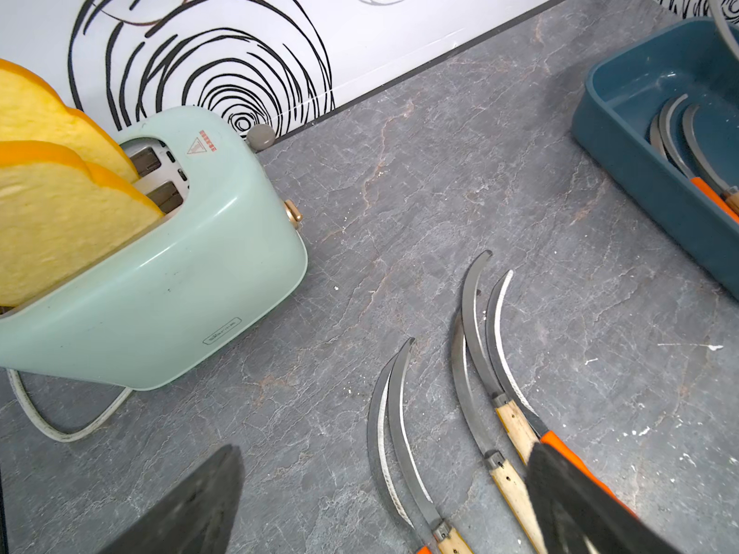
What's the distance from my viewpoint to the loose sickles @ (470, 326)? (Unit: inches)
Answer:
It's 13.3 in away.
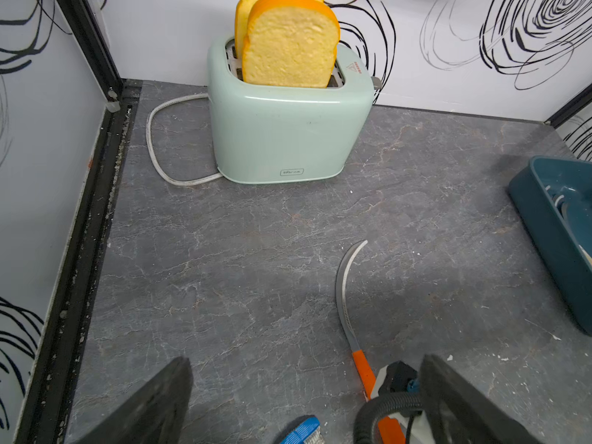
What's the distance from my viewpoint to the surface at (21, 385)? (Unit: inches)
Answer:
It's 11.4 in away.
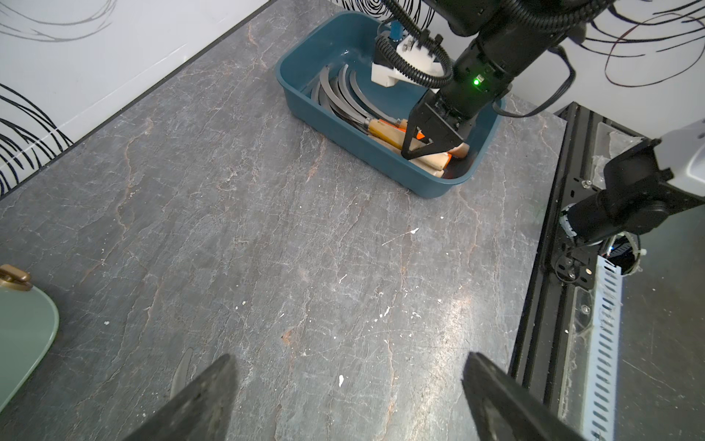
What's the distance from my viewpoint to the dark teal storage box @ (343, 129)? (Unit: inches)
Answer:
It's 14.8 in away.
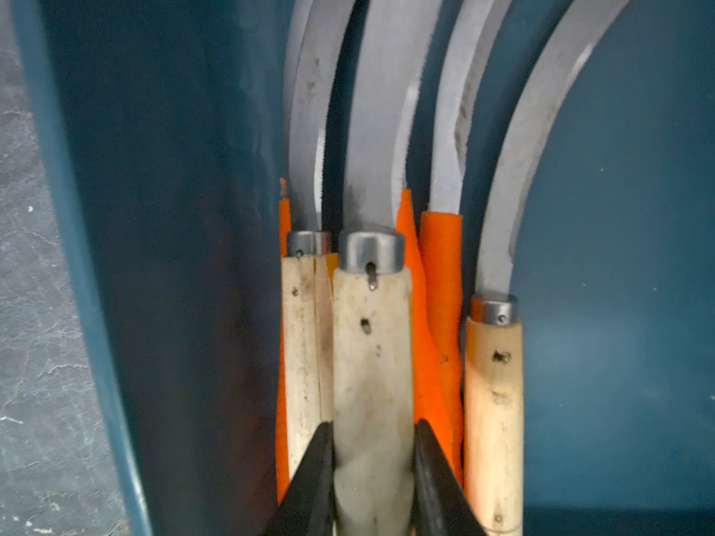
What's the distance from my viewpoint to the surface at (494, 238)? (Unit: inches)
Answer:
It's 4.3 in away.
